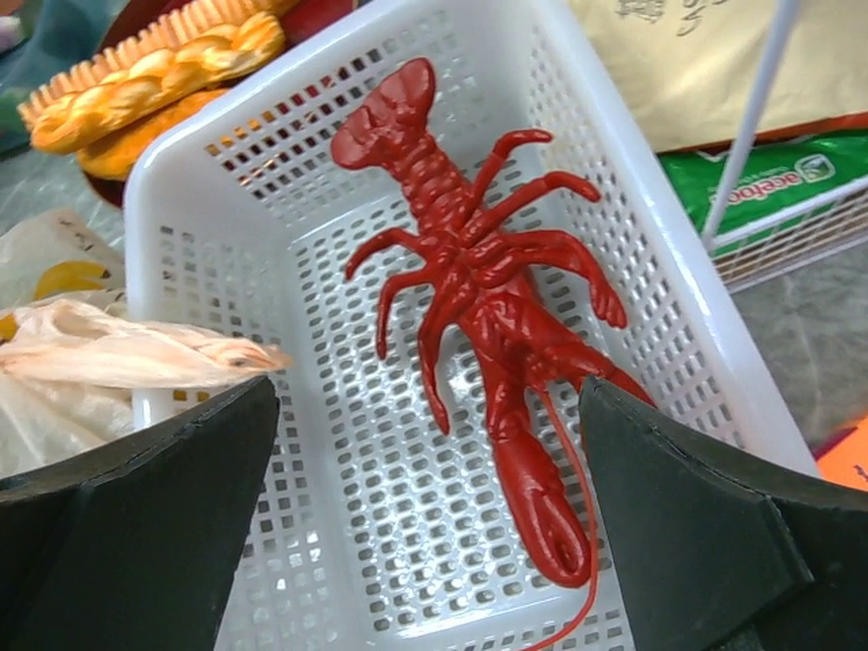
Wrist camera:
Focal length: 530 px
Sideways distance, fingertips to the red lobster at 478,263? Answer: 2.2 centimetres right.
if the hand moves 7 centimetres straight ahead, does it still fall short of the red lobster at 478,263 Answer: Yep.
What's the left-right separation from the fingertips to the white slotted basket at 384,545? Answer: 2.9 centimetres left.
Tell me the distance from the viewpoint to the white slotted basket at 384,545. Answer: ~30.6 centimetres.
